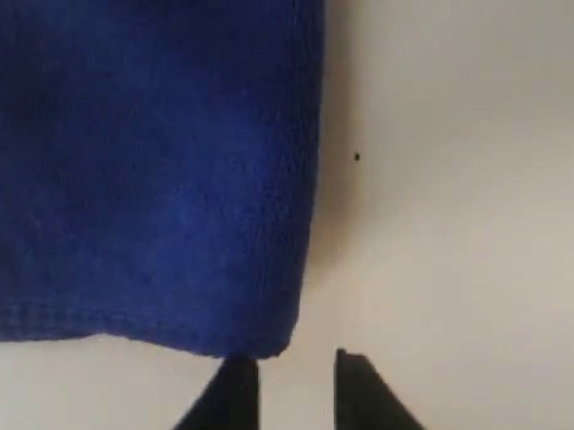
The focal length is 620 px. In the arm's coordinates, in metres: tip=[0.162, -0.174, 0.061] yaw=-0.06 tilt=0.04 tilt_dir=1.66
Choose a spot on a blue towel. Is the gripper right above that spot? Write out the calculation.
Blue towel: pixel (103, 119)
Going straight down, the gripper lands at: (294, 298)
Offset right in the picture: about -0.043 m
Offset up in the picture: about 0.049 m
Picture right, in the arm's axes = (cos(yaw), sin(yaw)) = (cos(-0.06), sin(-0.06)) = (0.998, -0.060)
Picture up, in the arm's axes = (-sin(yaw), cos(yaw)) = (0.060, 0.998)
Move = offset right * picture right + offset up * picture up = -0.043 * (0.998, -0.060) + 0.049 * (0.060, 0.998) = (-0.040, 0.051) m
Target = tip + move = (0.162, -0.174) + (-0.040, 0.051) = (0.122, -0.123) m
Distance to move = sqrt((-0.040)^2 + 0.051^2) = 0.065 m
Lined up (within 0.02 m)? 0.065 >= 0.02, so no
